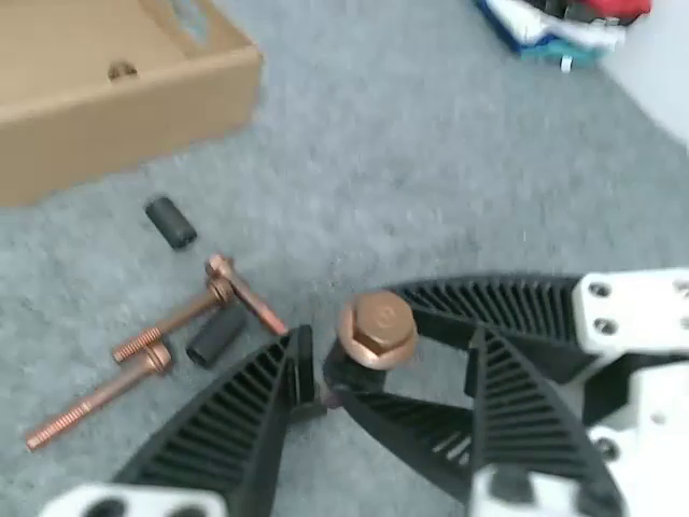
The straight-line distance between the copper hex-head bolt near column 377, row 333 and the cardboard box near column 111, row 83 is 239 mm.
The camera depth at the cardboard box is 277 mm.
The span of the copper hex-head bolt near column 377, row 333 from edge to edge is 21 mm.
The copper hex-head bolt near column 377, row 333 appears at a camera distance of 124 mm.
